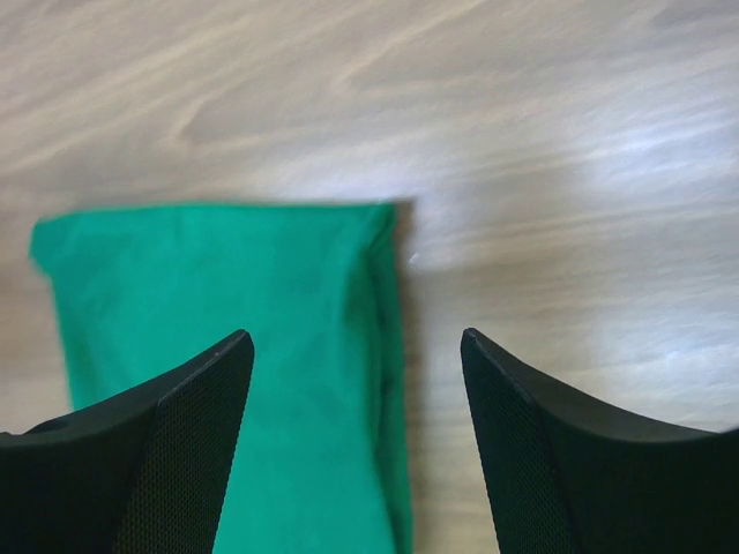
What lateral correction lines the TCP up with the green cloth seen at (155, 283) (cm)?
13.0 centimeters left.

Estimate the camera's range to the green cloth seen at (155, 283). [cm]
28.4 centimeters.

